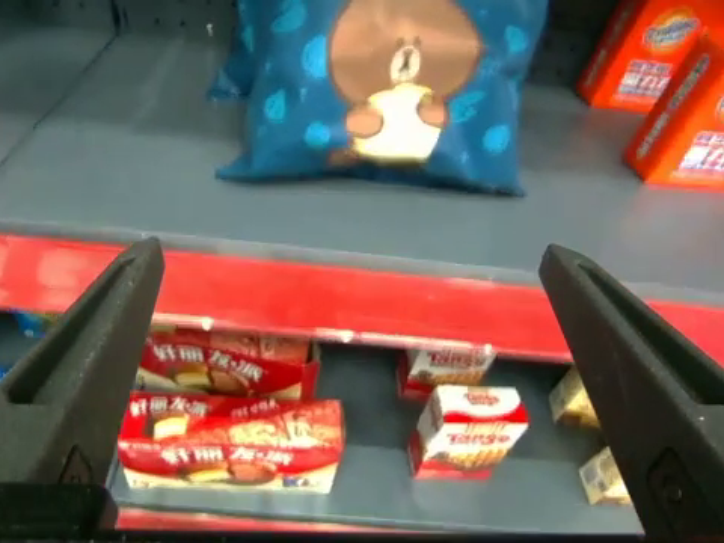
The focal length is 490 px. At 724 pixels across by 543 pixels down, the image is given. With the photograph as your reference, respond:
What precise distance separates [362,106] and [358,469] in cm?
47.6

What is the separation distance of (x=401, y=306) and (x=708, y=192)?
27.9 centimetres

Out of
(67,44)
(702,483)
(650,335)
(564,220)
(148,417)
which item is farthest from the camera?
(148,417)

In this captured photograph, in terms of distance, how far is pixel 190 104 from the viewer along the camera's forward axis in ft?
1.233

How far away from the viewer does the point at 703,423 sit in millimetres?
77

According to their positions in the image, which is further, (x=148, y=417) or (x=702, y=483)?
(x=148, y=417)

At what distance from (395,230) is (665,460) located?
225mm

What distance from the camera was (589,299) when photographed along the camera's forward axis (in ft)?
0.342

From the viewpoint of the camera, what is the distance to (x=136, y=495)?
1.817 ft

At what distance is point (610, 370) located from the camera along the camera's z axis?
0.097m

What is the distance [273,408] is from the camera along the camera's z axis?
539 millimetres

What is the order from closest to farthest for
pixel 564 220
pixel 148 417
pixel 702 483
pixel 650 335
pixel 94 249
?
pixel 702 483, pixel 650 335, pixel 94 249, pixel 564 220, pixel 148 417

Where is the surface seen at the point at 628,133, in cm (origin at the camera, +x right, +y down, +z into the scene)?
(23.4, -12.2, 45.5)

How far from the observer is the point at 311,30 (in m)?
0.274

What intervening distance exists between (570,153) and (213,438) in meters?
0.430

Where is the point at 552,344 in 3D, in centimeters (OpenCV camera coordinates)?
(11.0, 4.3, 29.7)

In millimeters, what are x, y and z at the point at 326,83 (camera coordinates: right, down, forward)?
(-21, -109, 285)

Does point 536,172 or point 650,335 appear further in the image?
point 536,172

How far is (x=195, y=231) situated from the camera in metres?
0.269

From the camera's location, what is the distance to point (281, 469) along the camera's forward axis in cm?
55.3

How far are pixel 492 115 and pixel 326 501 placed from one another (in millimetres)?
483

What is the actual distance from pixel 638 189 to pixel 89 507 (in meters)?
0.414
